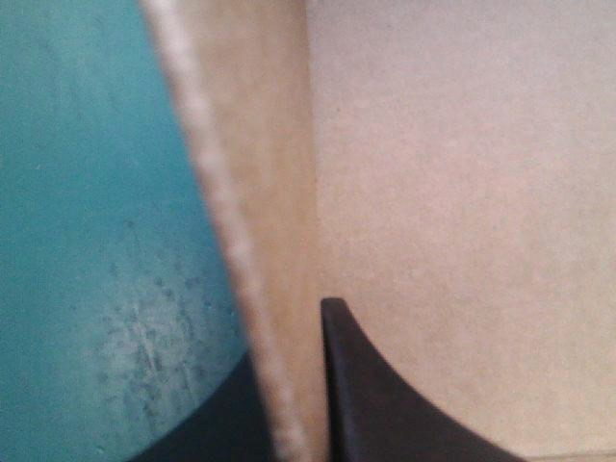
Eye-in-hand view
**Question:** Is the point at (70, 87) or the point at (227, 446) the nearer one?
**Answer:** point at (227, 446)

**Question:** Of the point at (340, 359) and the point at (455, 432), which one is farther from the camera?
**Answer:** point at (340, 359)

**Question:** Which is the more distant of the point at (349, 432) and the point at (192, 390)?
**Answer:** point at (192, 390)

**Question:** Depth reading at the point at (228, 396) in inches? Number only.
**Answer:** 3.0

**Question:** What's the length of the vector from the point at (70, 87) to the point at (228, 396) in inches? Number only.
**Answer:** 6.2

